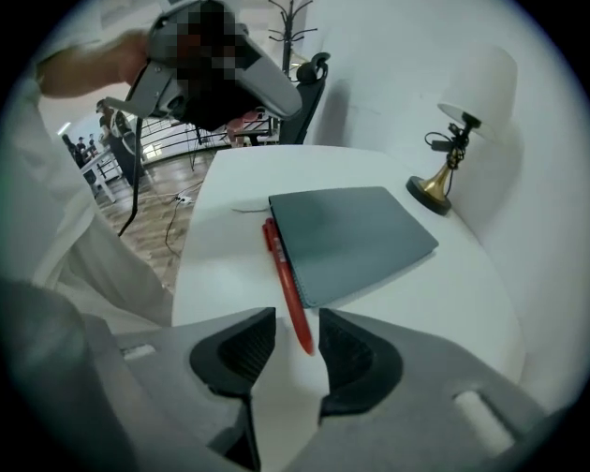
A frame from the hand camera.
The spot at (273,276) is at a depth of 14 centimeters.
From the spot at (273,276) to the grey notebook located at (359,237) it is 11 centimeters.
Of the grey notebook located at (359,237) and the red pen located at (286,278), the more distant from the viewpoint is the grey notebook.
